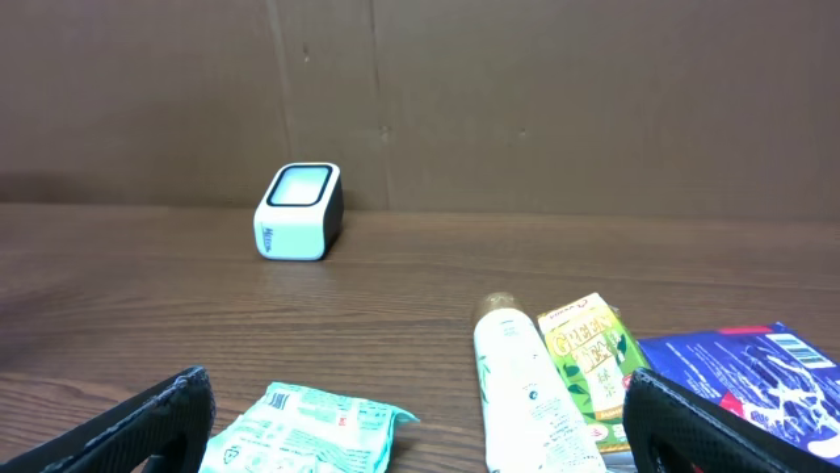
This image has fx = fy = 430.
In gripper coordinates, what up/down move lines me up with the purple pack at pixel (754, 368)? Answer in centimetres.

In the end effector's frame, the vertical correction needed to align with the purple pack at pixel (754, 368) is 10.7 centimetres down.

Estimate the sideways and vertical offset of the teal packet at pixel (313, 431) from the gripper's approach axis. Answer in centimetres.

To line the gripper up with the teal packet at pixel (313, 431) in its own frame, it should move 6.7 centimetres to the left and 15.8 centimetres down.

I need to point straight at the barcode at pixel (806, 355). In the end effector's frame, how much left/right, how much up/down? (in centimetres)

The sideways and vertical offset from the gripper's axis to the barcode at pixel (806, 355) is 24.0 centimetres to the right and 10.5 centimetres down.

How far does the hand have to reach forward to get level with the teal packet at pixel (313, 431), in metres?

Around 0.123 metres forward.

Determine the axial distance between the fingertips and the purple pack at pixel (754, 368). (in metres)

The purple pack at pixel (754, 368) is 0.127 metres ahead.

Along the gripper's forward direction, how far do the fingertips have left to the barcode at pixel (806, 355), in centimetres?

Something like 13.7 centimetres.

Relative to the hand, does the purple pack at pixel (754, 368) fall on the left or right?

Right, that's it.

